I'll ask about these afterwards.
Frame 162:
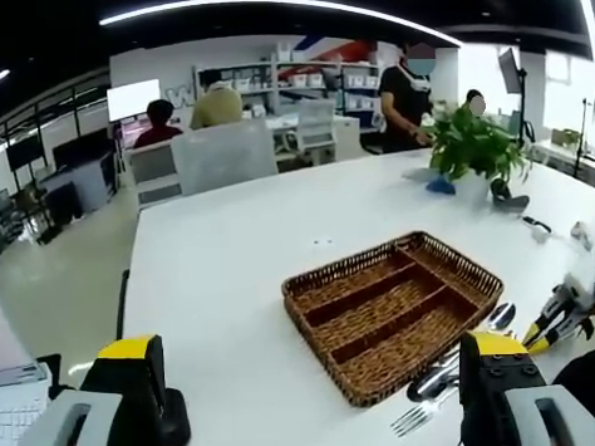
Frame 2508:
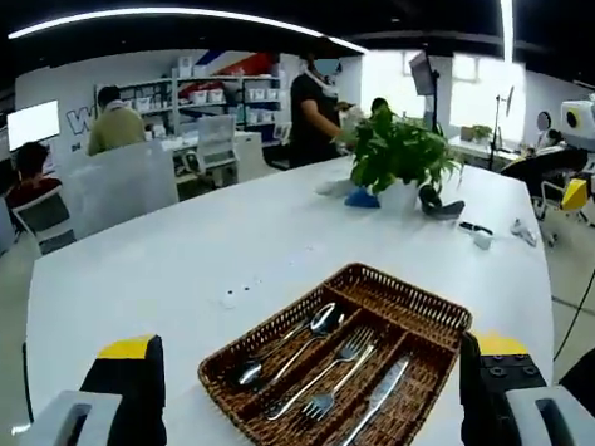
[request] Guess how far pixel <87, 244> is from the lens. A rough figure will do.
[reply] 0.7 m
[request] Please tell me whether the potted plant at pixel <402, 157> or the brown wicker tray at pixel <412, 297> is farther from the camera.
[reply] the potted plant
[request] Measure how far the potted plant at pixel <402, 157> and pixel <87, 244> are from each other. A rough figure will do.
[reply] 1.0 m
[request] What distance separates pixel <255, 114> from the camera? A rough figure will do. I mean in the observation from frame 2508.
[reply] 4.9 m
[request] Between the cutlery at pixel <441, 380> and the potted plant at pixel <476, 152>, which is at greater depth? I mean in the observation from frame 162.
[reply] the potted plant
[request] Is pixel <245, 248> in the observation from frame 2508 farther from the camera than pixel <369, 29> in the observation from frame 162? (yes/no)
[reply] no
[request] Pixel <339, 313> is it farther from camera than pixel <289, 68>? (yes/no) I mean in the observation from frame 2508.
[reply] no
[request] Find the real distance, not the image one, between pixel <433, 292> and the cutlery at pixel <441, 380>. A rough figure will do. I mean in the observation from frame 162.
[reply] 0.2 m
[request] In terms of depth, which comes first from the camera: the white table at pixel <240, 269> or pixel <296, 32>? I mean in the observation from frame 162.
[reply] the white table at pixel <240, 269>
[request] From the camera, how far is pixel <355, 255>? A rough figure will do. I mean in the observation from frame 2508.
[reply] 0.6 m
